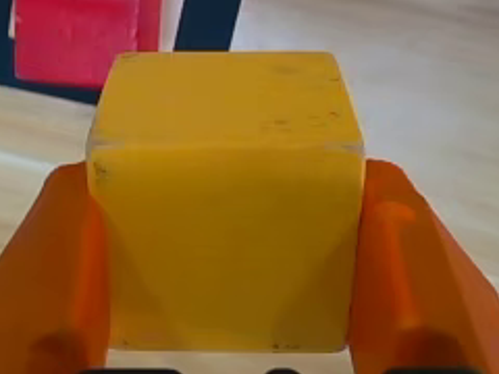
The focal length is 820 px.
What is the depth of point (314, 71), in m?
0.142
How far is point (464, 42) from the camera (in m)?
0.280
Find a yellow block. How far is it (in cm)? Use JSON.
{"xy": [225, 154], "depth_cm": 12.3}
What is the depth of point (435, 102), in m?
0.289
